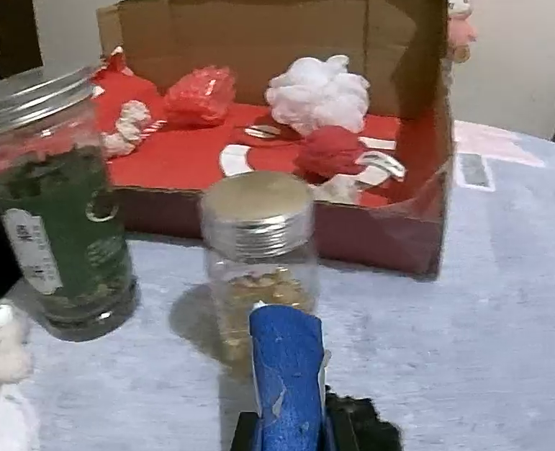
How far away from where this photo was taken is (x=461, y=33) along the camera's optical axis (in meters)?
1.049

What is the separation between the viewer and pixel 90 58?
147.4 cm

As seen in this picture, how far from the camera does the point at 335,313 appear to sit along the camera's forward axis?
0.695 ft

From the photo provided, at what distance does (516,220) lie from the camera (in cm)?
28.1

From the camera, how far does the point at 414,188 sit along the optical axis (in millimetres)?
283

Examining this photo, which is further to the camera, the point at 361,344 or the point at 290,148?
the point at 290,148

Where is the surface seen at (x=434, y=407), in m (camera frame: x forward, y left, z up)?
(0.162, -0.065, -0.072)

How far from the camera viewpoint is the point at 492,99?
1186 millimetres

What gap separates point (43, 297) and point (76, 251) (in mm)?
34

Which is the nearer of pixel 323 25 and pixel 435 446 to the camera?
pixel 435 446

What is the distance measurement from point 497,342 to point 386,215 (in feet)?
0.268

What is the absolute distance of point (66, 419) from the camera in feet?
0.534

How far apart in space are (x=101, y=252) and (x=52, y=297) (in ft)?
0.108

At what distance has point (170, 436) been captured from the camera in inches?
6.15

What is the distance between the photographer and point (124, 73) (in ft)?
1.594

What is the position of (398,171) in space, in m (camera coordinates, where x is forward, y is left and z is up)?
(0.287, -0.079, 0.037)

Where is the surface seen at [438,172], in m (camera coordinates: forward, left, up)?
(0.190, -0.071, 0.026)

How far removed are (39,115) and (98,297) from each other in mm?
91

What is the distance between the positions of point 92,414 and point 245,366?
0.071m

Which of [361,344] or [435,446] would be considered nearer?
[435,446]

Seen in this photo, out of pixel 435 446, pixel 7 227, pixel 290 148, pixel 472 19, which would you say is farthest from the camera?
pixel 472 19

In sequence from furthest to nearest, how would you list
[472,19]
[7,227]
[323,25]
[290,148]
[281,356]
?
[472,19] > [323,25] > [290,148] > [7,227] > [281,356]

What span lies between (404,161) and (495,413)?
22.9cm
